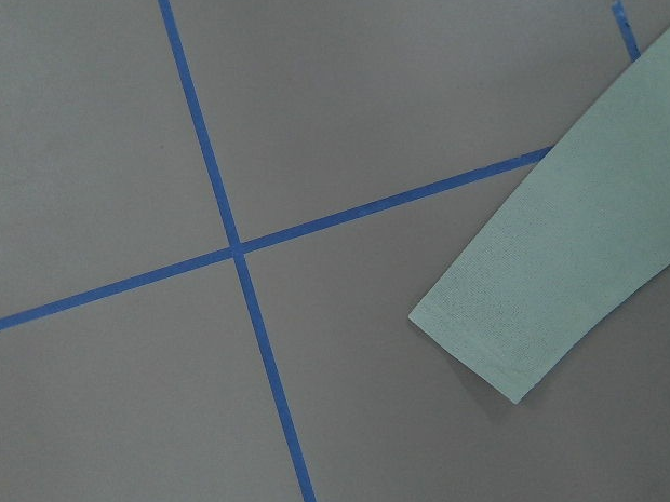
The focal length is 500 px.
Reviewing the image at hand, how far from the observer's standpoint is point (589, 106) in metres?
0.455

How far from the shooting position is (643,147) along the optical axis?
448mm

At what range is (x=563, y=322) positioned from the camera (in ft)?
1.431

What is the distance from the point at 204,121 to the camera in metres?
0.468

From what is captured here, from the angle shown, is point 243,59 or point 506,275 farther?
point 243,59

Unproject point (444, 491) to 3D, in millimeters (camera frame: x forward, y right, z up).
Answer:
(429, 94, -207)

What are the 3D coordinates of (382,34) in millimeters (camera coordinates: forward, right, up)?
(469, 44, 202)

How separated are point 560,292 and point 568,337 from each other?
0.131ft

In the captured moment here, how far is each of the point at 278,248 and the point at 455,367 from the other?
189 millimetres

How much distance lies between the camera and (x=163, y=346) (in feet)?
1.478

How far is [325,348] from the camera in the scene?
445 mm

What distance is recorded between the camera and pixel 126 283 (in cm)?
45.7

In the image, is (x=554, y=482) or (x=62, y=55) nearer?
(x=554, y=482)

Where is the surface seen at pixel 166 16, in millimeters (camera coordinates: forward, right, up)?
(480, -159, 223)

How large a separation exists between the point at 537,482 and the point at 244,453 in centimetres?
25.4

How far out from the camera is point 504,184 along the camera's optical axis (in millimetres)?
452

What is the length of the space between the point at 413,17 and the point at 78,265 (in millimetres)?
384

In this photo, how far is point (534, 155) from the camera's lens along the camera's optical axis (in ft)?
1.486

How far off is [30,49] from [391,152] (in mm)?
358

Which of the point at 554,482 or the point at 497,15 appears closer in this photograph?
the point at 554,482

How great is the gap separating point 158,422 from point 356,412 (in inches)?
6.89
